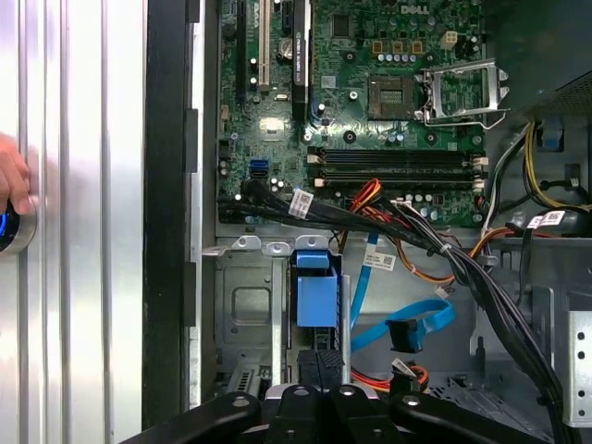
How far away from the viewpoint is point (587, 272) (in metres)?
0.219

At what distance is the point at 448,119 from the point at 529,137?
0.071 m

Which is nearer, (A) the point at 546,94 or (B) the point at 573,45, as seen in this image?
(B) the point at 573,45

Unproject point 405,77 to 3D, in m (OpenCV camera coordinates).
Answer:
(0.103, -0.137, 0.335)

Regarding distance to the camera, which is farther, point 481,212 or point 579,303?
point 481,212

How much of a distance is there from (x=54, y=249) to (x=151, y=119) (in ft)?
0.815

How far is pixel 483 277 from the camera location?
256mm

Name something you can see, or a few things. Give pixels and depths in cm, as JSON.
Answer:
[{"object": "disk", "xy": [317, 299], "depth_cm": 19.2}]

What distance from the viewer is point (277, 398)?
0.117 metres

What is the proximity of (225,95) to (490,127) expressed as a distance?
236 millimetres

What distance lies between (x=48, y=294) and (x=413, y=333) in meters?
0.344

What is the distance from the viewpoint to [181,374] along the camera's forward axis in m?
0.176

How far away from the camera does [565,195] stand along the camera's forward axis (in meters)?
0.344

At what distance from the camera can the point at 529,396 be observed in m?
0.276

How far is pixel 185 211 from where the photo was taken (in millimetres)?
178

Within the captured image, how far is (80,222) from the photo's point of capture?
1.150 feet

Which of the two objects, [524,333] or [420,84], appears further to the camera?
[420,84]

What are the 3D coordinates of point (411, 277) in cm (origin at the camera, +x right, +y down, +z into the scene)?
(11.2, 4.9, 34.9)
